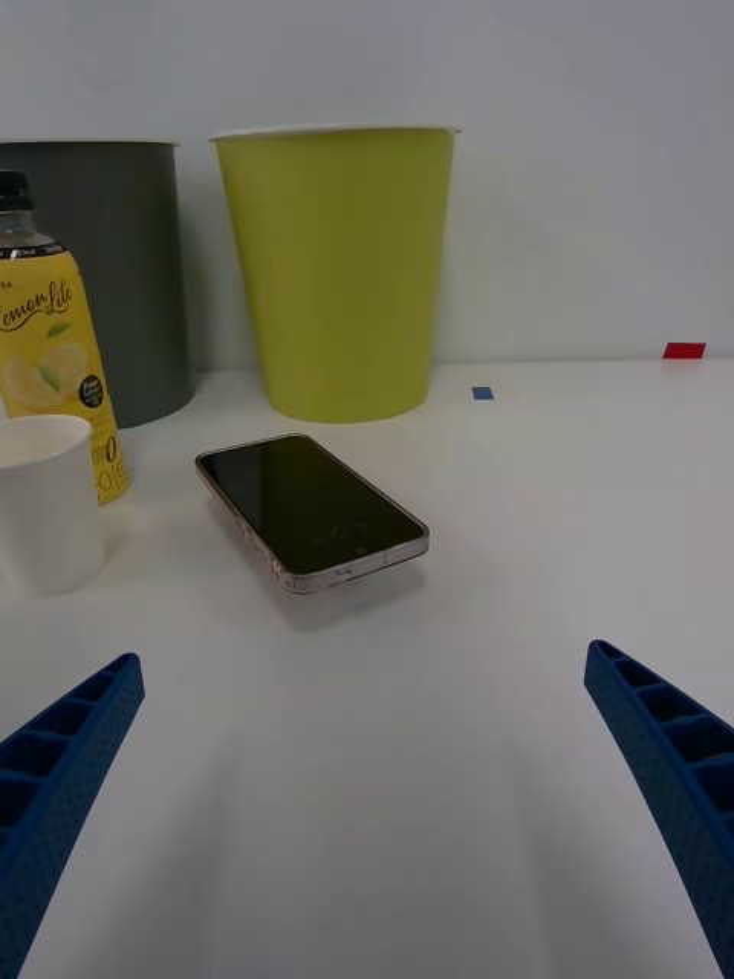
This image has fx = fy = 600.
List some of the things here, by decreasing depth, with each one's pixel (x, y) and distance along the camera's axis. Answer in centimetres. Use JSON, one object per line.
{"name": "dark gray bin", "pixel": [113, 204], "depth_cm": 46.0}
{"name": "yellow-green bin", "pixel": [338, 231], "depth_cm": 45.4}
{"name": "yellow lemon drink bottle", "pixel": [51, 361], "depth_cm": 36.0}
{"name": "black smartphone", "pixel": [317, 522], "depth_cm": 31.3}
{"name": "white paper cup", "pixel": [51, 539], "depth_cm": 30.9}

